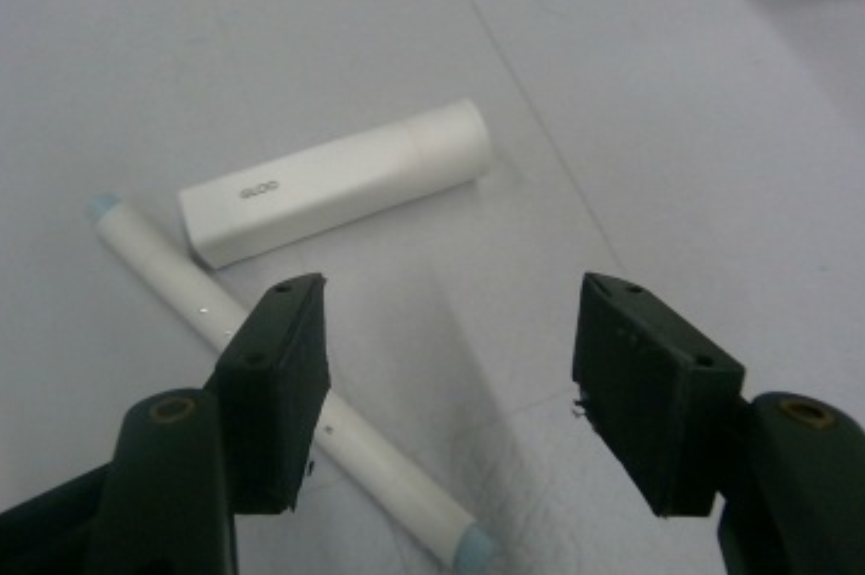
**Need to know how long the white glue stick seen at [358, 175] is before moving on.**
about 8.7 centimeters

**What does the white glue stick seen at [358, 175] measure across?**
about 2.3 centimeters

